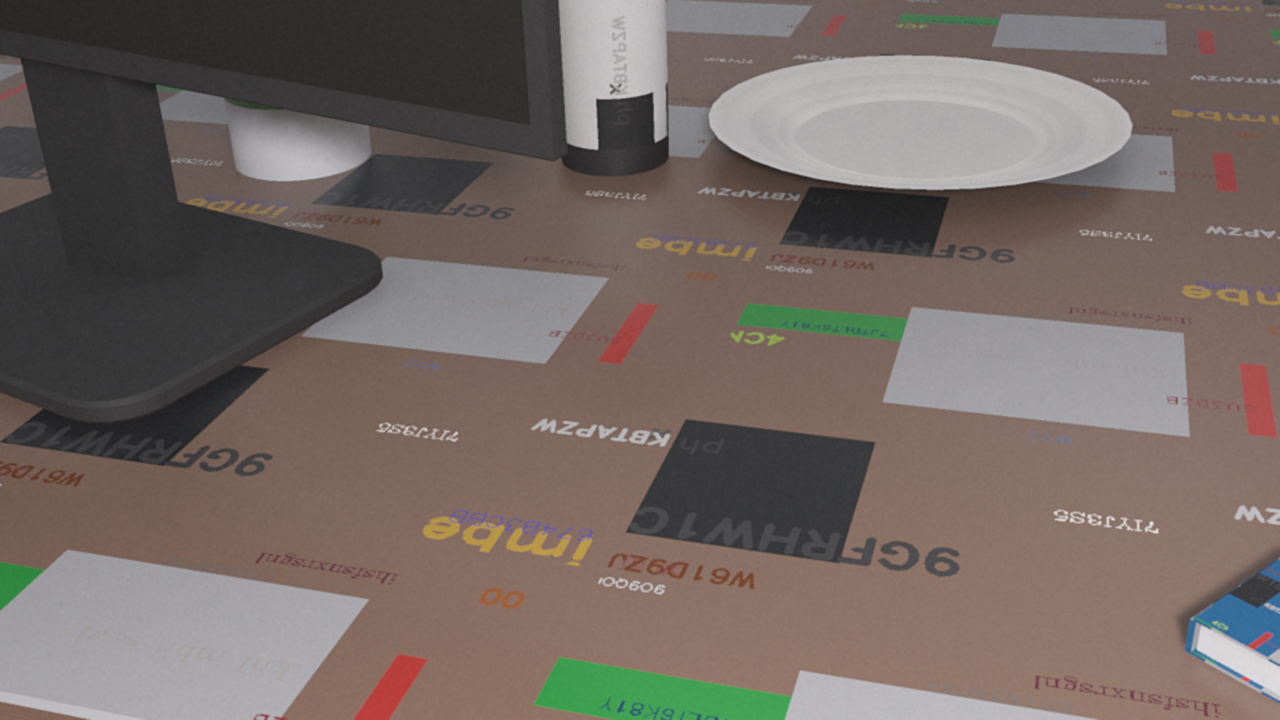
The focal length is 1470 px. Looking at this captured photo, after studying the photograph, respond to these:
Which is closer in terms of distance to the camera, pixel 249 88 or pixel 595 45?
pixel 249 88

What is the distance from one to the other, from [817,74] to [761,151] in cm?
14.0

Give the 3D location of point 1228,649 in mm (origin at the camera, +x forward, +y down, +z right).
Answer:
(418, 82, 167)

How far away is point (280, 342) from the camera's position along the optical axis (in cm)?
62.4

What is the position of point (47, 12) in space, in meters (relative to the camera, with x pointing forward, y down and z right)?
(0.602, -0.142, -0.243)

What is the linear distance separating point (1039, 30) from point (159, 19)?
2.130 feet

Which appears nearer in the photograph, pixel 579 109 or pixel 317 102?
pixel 317 102

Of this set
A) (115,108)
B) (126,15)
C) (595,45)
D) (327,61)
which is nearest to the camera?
(327,61)

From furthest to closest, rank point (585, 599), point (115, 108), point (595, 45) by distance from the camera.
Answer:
point (595, 45)
point (115, 108)
point (585, 599)

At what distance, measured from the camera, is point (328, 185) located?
2.592 ft

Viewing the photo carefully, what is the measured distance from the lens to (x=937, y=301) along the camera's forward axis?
0.64 meters

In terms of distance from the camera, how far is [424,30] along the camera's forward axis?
49.7 centimetres

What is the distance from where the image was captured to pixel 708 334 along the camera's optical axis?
24.36 inches

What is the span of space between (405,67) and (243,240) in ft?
0.73

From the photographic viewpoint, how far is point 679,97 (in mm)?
907

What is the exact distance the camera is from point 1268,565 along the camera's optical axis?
444 mm

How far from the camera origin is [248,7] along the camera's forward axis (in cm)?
53.8

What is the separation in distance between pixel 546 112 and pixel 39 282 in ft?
1.00

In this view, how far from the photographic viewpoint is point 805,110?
85.7 centimetres

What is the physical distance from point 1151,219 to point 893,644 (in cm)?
36.1

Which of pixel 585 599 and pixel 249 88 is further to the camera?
pixel 249 88

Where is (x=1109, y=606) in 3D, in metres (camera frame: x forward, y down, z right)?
(0.448, 0.075, 0.143)

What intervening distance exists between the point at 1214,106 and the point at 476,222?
44.2 centimetres
